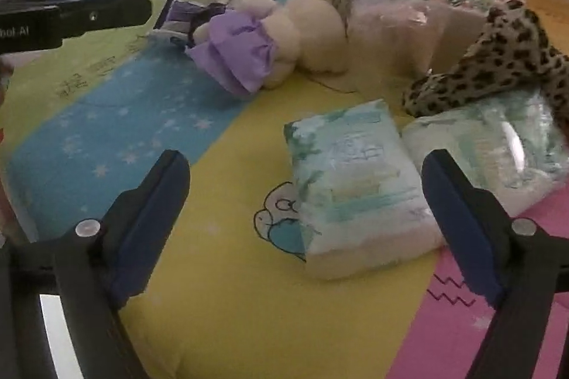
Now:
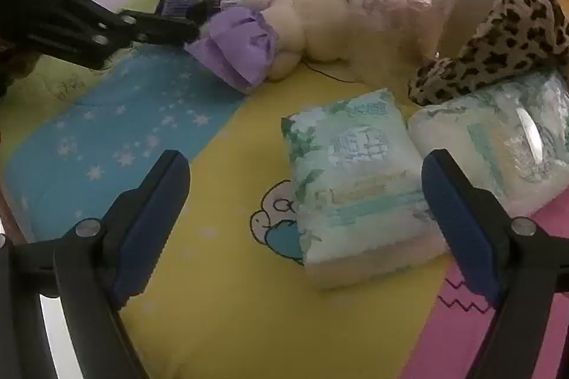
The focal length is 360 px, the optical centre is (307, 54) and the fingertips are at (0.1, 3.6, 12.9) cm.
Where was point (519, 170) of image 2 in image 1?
[502, 177]
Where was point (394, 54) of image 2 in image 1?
[389, 67]
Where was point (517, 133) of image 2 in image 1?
[501, 143]
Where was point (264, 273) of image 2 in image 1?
[267, 267]
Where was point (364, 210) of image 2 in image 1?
[361, 208]
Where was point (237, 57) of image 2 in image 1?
[237, 65]
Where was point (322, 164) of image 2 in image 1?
[322, 166]
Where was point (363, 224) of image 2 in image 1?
[360, 220]
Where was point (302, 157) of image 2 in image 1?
[303, 160]
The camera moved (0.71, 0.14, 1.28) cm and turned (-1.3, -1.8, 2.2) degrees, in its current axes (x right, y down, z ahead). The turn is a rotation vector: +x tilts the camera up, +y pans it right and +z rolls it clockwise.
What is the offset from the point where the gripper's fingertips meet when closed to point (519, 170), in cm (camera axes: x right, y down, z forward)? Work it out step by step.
Same point in image 1: (502, 177)
Lens distortion: too large to triangulate
Depth ≈ 11.5 cm
Right of the camera ≈ 8.1 cm
Down from the camera ≈ 4.4 cm
From the fingertips = (right, down, depth) − fingertips = (8.1, 4.4, 11.5) − (0.1, 3.6, 12.9) = (8.0, 0.8, -1.4) cm
Is that point where the fingertips would close? no
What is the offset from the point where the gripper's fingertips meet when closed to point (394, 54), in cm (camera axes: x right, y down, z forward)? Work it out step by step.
Same point in image 1: (389, 67)
Lens distortion: small
Corrected for the turn = (389, 67) rotated by (1.3, 1.8, -2.2) degrees = (401, 55)
Shift in x = 401 − 394 = 7 px, too small to triangulate
Depth ≈ 18.6 cm
Right of the camera = (x − centre x) × depth / focal length = (394 − 307) × 18.6 / 360 = 4.5 cm
Down from the camera = (y − centre y) × depth / focal length = (54 − 54) × 18.6 / 360 = 0.0 cm
From the fingertips = (right, down, depth) − fingertips = (4.5, 0.0, 18.6) − (0.1, 3.6, 12.9) = (4.4, -3.6, 5.7) cm
Is that point where the fingertips would close? no
